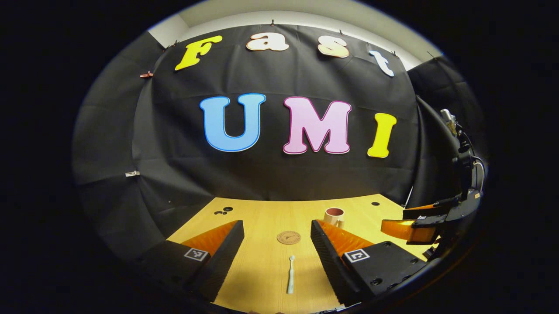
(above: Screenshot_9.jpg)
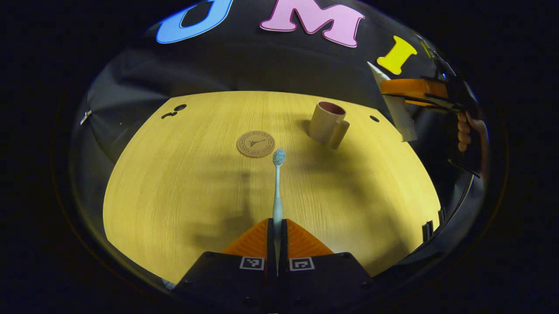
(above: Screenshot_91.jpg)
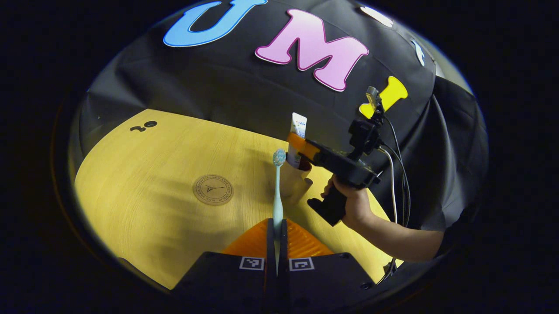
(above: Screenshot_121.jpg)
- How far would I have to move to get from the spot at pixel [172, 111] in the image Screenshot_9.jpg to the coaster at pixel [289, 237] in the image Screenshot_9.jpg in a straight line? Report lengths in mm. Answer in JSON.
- {"answer_mm": 875}
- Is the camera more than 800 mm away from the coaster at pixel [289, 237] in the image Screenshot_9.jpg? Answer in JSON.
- {"answer": false}
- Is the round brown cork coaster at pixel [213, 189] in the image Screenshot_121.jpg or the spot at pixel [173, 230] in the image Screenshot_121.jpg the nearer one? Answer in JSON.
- {"answer": "spot at pixel [173, 230] in the image Screenshot_121.jpg"}
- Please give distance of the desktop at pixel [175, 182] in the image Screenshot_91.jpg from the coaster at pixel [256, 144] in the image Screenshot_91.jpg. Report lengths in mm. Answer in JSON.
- {"answer_mm": 193}
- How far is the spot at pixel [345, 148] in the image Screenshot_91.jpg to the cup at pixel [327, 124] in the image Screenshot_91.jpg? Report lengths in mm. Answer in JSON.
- {"answer_mm": 93}
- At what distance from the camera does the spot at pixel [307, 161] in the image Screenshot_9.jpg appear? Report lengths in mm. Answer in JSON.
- {"answer_mm": 683}
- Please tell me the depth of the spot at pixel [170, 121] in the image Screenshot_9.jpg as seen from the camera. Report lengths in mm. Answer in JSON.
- {"answer_mm": 557}
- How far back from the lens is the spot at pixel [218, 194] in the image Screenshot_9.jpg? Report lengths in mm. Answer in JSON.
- {"answer_mm": 703}
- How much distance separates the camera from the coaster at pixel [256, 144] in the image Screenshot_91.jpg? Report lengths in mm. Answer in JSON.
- {"answer_mm": 299}
